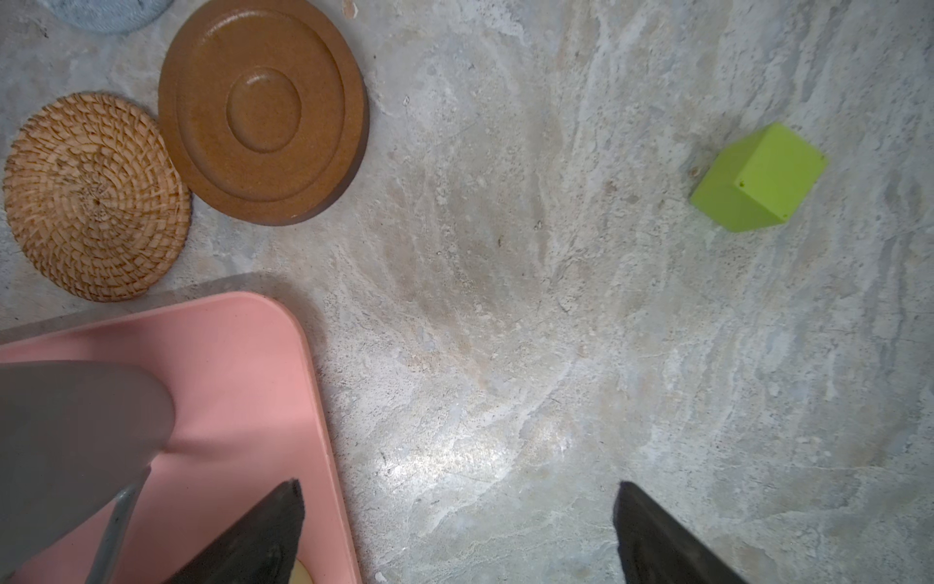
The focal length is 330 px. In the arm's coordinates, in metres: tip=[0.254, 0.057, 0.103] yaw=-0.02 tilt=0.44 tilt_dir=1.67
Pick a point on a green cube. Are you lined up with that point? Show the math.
Green cube: at (763, 173)
Going straight down, the gripper lands at: (464, 398)
Offset right in the image ≈ 0.131 m
Offset up in the image ≈ 0.105 m
Image right, in the arm's axes = (cos(yaw), sin(yaw)) = (cos(-0.02), sin(-0.02)) = (1.000, -0.020)
Image up, in the arm's axes = (-sin(yaw), cos(yaw)) = (0.020, 1.000)
Move = offset right × image right + offset up × image up = 0.131 × (1.000, -0.020) + 0.105 × (0.020, 1.000) = (0.133, 0.102) m
Target = tip + move = (0.254, 0.057) + (0.133, 0.102) = (0.387, 0.159) m
Distance to move = √(0.133² + 0.102²) = 0.168 m
Lined up (within 0.02 m)? 0.168 ≥ 0.02, so no
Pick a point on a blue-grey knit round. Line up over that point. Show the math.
Blue-grey knit round: at (95, 21)
Going straight down, the gripper lands at: (464, 398)
Offset right in the image ≈ -0.202 m
Offset up in the image ≈ 0.192 m
Image right, in the arm's axes = (cos(yaw), sin(yaw)) = (cos(-0.02), sin(-0.02)) = (1.000, -0.020)
Image up, in the arm's axes = (-sin(yaw), cos(yaw)) = (0.020, 1.000)
Move = offset right × image right + offset up × image up = -0.202 × (1.000, -0.020) + 0.192 × (0.020, 1.000) = (-0.198, 0.196) m
Target = tip + move = (0.254, 0.057) + (-0.198, 0.196) = (0.056, 0.253) m
Distance to move = √((-0.198)² + 0.196²) = 0.279 m
Lined up already (within 0.02 m)? 0.279 ≥ 0.02, so no
